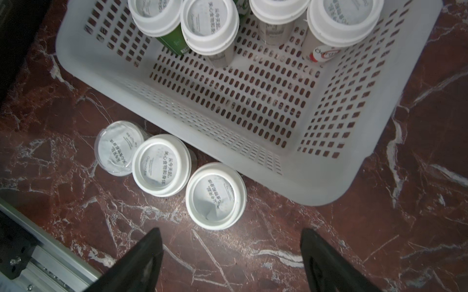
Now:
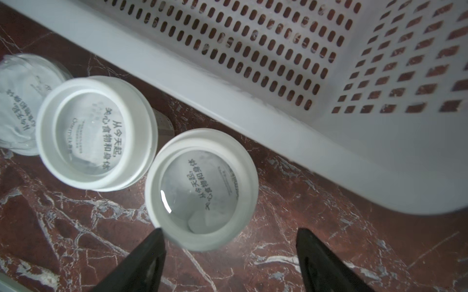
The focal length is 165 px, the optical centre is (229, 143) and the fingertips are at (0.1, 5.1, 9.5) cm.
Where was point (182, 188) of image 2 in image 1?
[203, 196]
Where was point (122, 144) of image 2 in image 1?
[174, 171]
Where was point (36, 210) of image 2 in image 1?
[105, 212]
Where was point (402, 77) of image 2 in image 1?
[333, 135]
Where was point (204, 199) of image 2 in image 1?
[216, 203]
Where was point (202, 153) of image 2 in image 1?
[215, 176]
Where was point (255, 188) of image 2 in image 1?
[244, 197]
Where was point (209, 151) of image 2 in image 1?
[219, 175]
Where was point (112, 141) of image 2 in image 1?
[167, 169]
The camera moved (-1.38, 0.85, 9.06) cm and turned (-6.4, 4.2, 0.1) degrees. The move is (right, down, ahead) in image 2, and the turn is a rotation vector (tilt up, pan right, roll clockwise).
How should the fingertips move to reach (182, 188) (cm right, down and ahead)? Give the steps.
Match in image 1: (203, 196)
Lens distortion: small, but non-square pixels can throw off triangulation
Depth by eye ~ 11.3 cm
Right of the camera ~ -3.3 cm
Down from the camera ~ 2.9 cm
Offset = (right, down, depth) - fingertips = (-3.3, 2.9, 11.3) - (0.1, 5.1, 9.5) = (-3.4, -2.2, 1.8) cm
Would the fingertips close on that exact spot? no
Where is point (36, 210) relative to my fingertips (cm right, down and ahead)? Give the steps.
Match in image 1: (105, 212)
Lens distortion: small
Corrected for the turn = (105, 212) rotated by (6.4, -4.2, -0.1) degrees = (91, 195)
Disparity in x = 91 - 36 = 55 px
Pixels from centre = 91 - 229 = -138 px
Depth = (focal length * move right - pixels from centre * move ahead) / disparity = (165 * (-1.38) - (-138) * 9.06) / 55 = (-227.7 - (-1250.28)) / 55 = 1022.58 / 55 = 18.6 cm
Right of the camera ~ -21.9 cm
Down from the camera ~ 7.1 cm
Offset = (right, down, depth) - fingertips = (-21.9, 7.1, 18.6) - (0.1, 5.1, 9.5) = (-22.0, 2.0, 9.1) cm
Would the fingertips close on that exact spot? no
